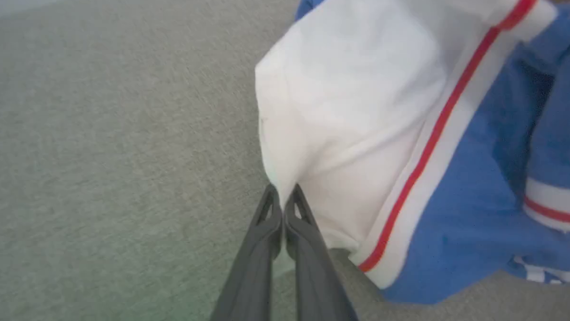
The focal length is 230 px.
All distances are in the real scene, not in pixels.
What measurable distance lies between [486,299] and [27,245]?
240mm

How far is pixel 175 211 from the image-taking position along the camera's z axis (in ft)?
0.41

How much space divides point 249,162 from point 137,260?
72mm

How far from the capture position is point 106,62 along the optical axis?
0.17 meters

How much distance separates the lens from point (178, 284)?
109 mm

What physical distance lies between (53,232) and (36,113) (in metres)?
0.09

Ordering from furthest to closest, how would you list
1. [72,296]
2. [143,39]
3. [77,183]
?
[143,39], [77,183], [72,296]

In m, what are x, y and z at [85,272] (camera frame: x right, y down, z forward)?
(-0.091, 0.051, 0.107)

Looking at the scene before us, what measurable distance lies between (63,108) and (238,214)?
13.7 cm

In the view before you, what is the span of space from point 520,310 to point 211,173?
7.79 inches

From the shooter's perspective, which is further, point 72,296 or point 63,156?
point 63,156

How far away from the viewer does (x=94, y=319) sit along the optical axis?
9.9 centimetres

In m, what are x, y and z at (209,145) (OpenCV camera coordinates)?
(-0.046, -0.009, 0.145)

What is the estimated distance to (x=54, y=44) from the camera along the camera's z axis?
17.8cm

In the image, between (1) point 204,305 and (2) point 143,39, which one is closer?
(1) point 204,305

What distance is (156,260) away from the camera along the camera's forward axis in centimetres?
11.2

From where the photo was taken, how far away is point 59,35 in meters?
0.18

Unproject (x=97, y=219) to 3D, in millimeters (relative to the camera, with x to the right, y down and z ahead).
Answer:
(-93, 29, 118)

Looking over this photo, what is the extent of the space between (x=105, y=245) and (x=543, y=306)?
251 mm

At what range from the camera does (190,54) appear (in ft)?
0.60

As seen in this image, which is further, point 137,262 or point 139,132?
point 139,132

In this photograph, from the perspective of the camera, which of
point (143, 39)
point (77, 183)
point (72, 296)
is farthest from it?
point (143, 39)

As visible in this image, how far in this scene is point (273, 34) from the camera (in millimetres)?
199
